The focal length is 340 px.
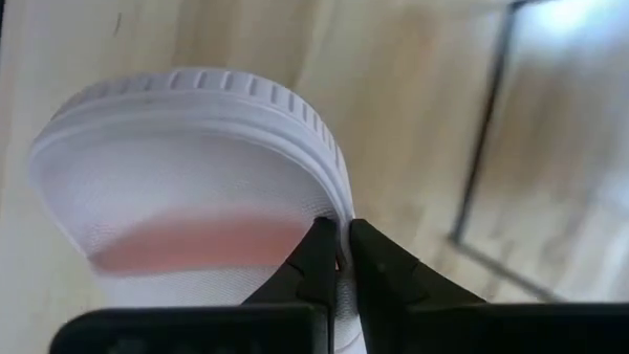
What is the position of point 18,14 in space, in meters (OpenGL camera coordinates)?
(-0.136, 0.075, -0.155)

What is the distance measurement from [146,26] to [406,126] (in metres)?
0.176

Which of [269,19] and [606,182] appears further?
[606,182]

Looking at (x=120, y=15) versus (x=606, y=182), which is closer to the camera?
(x=120, y=15)

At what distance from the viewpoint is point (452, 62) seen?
251 mm

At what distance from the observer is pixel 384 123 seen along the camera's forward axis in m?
0.243

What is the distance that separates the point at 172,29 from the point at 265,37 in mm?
50

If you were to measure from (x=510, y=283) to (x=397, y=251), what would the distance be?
339 millimetres

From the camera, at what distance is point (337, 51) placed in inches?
8.51

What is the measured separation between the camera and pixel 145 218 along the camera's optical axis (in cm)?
11.8

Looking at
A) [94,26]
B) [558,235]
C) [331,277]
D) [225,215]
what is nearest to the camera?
[331,277]

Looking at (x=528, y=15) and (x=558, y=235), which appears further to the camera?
(x=558, y=235)

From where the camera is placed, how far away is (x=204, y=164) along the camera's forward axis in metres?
0.105

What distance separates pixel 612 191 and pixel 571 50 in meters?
0.187

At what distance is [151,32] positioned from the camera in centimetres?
17.6

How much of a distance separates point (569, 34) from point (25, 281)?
42.9 cm

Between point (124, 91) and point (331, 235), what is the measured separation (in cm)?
7.0

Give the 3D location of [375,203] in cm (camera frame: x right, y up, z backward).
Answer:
(4.6, -2.0, -25.9)

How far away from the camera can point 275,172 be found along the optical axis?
106mm

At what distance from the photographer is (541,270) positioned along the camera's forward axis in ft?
1.204

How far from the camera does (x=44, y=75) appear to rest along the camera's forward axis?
0.164 m

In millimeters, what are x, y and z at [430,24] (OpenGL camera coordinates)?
(81, 106, -236)

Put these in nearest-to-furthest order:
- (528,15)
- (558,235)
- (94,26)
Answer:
(94,26), (528,15), (558,235)
